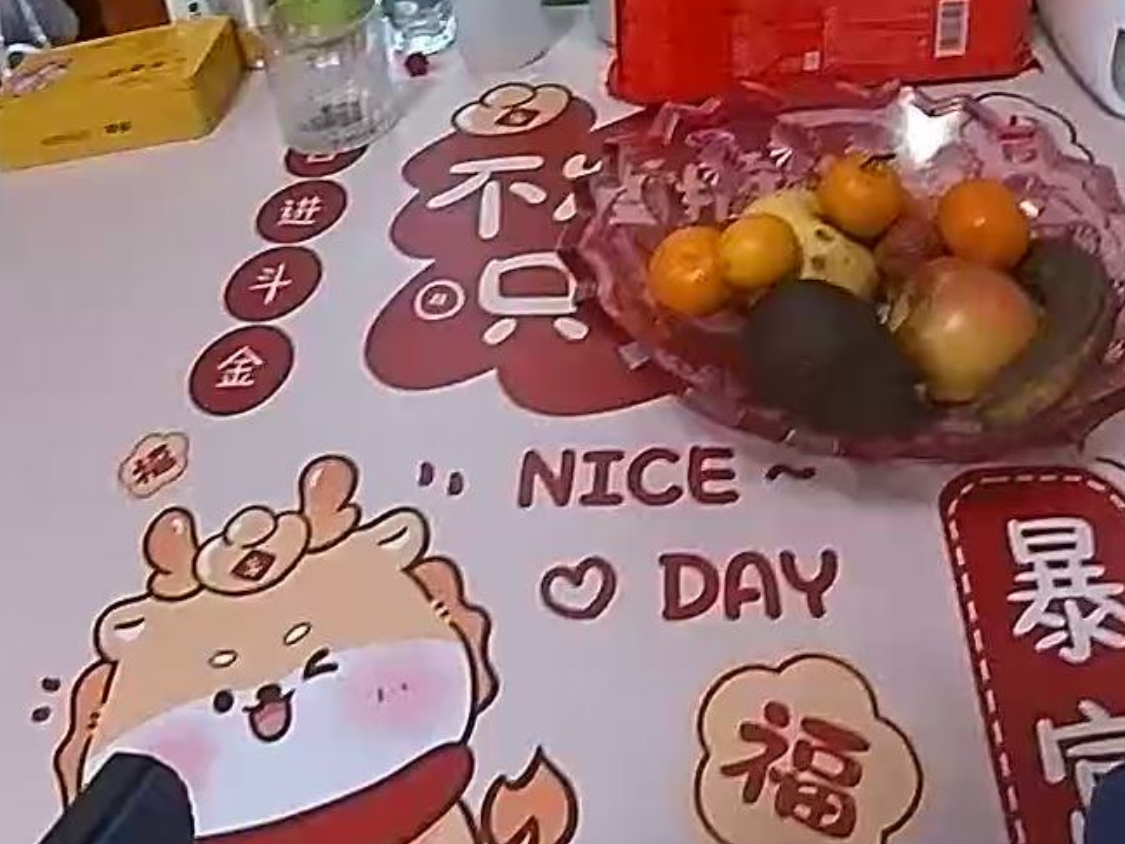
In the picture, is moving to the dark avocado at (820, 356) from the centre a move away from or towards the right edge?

towards

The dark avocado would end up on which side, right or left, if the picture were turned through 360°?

right

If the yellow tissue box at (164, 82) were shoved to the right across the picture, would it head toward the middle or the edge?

the middle

